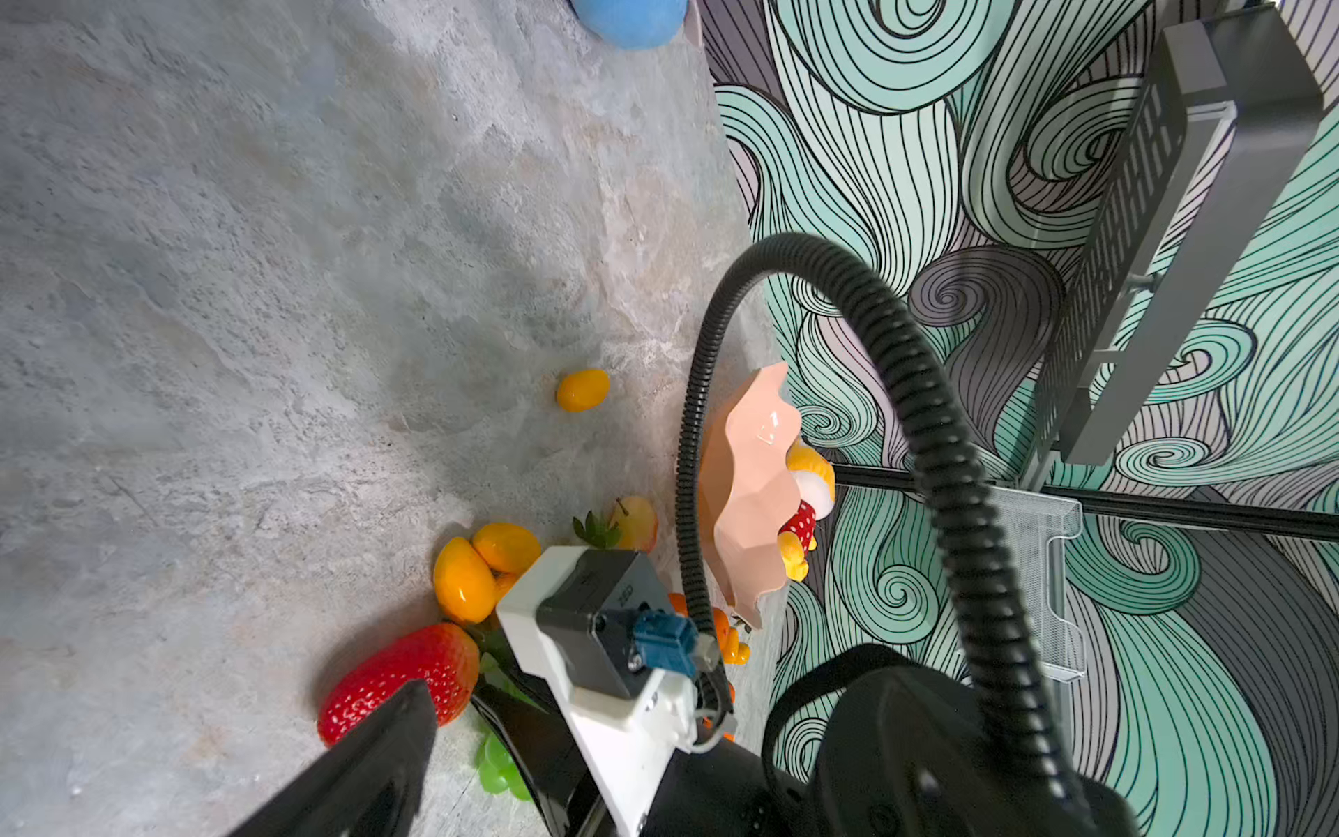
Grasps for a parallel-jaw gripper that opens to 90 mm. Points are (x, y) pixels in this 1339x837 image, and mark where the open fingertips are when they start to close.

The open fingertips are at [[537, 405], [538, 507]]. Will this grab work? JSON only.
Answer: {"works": false, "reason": "misses"}

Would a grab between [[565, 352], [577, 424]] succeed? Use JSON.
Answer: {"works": true}

